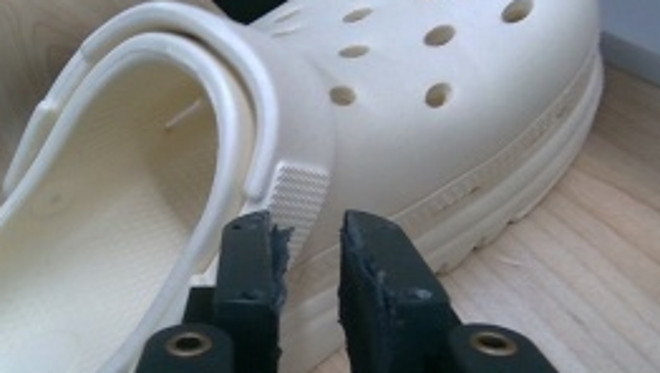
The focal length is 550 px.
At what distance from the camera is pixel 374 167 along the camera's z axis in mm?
140

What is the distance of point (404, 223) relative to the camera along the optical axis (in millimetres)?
153

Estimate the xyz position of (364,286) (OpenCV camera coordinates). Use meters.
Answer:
(0.005, 0.016, 0.086)

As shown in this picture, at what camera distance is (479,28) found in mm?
160

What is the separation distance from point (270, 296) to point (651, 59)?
0.198 meters

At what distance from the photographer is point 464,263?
18.7 cm

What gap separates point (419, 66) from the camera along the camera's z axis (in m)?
0.152

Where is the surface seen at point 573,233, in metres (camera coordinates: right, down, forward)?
(0.078, 0.016, 0.188)

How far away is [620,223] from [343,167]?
10.5cm

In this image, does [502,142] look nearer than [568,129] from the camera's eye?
Yes

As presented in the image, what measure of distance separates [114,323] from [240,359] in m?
0.115

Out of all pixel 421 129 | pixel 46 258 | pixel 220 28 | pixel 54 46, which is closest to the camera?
pixel 220 28

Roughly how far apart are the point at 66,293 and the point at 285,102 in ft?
0.350

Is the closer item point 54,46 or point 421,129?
point 421,129

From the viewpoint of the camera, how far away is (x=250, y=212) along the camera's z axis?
0.095 metres

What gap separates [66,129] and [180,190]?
0.145ft

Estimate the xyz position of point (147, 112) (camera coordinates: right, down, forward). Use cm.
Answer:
(-5.6, -2.3, 16.4)

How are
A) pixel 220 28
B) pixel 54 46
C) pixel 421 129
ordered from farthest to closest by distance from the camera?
1. pixel 54 46
2. pixel 421 129
3. pixel 220 28

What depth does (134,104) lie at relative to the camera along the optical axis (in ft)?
0.517

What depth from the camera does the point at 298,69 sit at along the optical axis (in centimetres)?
12.6

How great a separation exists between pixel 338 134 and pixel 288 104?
0.022 meters

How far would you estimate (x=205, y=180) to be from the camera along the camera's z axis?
18.5 centimetres
